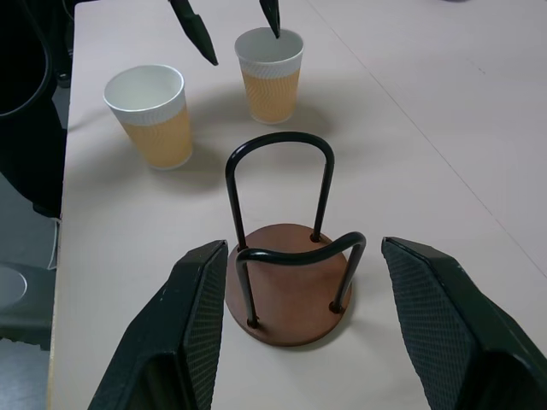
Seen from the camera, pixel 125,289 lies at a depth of 27.8 centimetres.
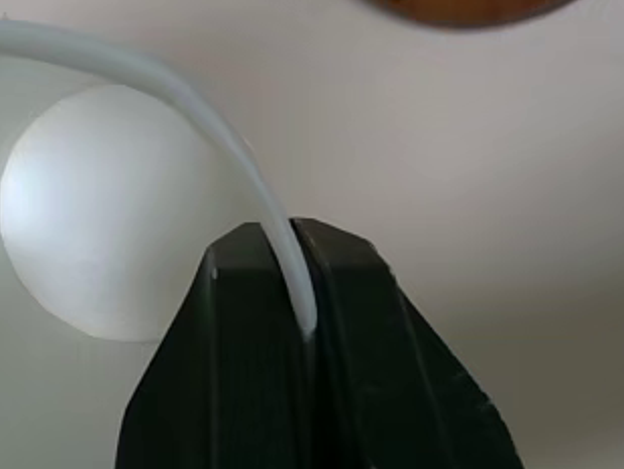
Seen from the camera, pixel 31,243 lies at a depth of 13.1 centimetres.
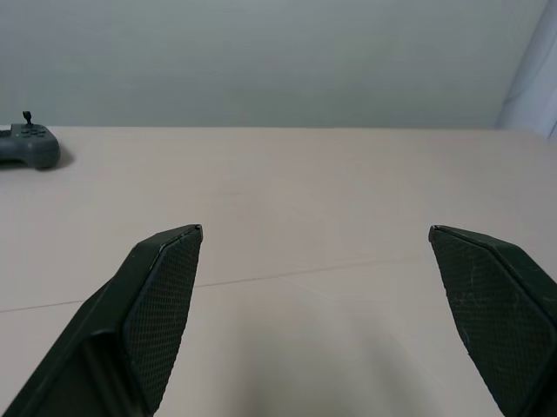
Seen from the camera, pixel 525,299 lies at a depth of 6.3 centimetres.
